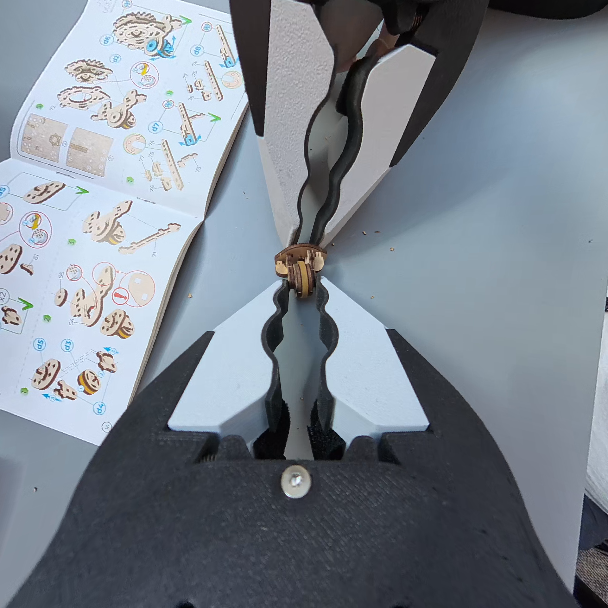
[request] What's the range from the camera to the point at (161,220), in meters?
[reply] 0.164 m
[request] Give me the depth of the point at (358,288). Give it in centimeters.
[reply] 16.6 cm
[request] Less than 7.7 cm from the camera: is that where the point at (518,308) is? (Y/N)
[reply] N
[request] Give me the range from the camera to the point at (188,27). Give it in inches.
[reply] 7.3 in
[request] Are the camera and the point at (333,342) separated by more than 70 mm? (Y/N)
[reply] Y
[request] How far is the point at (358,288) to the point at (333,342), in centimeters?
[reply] 7.8 cm
